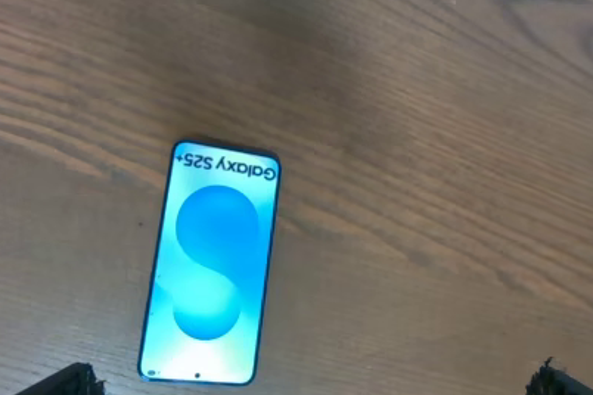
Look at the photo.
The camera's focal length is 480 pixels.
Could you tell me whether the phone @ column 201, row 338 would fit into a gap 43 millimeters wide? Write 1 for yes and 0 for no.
0
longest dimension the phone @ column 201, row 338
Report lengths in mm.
About 158 millimeters.
